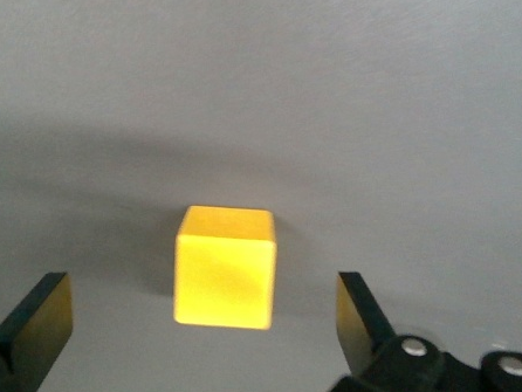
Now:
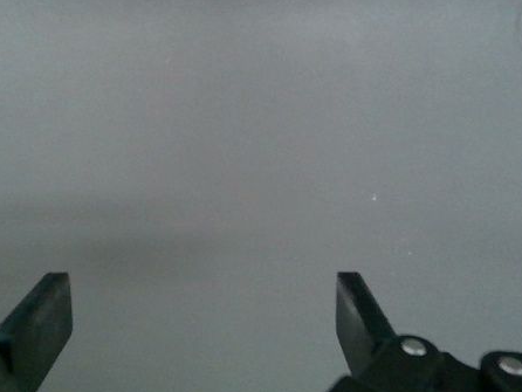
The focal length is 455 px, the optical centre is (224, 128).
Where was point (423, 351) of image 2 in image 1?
on the gripper
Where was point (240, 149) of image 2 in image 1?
[266, 196]
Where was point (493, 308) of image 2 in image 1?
out of view
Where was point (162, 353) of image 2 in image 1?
out of view
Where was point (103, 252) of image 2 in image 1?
out of view
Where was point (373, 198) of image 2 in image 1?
[498, 345]
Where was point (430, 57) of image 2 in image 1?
out of view
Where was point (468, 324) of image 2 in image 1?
out of view
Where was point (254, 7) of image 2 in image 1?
out of view
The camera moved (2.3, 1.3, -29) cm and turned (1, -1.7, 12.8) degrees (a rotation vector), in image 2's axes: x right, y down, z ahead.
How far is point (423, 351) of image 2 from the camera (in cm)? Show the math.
Same point in image 1: it moves with the camera, so can't triangulate
Estimated depth ≈ 10.1 cm
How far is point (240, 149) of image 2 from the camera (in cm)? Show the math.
Same point in image 1: (266, 196)
Lens distortion: small
With the camera's turn undone = (266, 196) rotated by (-1, 1.7, -12.8) degrees = (295, 192)
Parallax in x = 295 − 240 = 55 px
Pixels from centre = 295 − 224 = 71 px
Depth = (focal length × move right − pixels from centre × move ahead) / parallax = (455 × 2.3 − 71 × (-29)) / 55 = (1046.5 − (-2059)) / 55 = 3105.5 / 55 = 56.5 cm
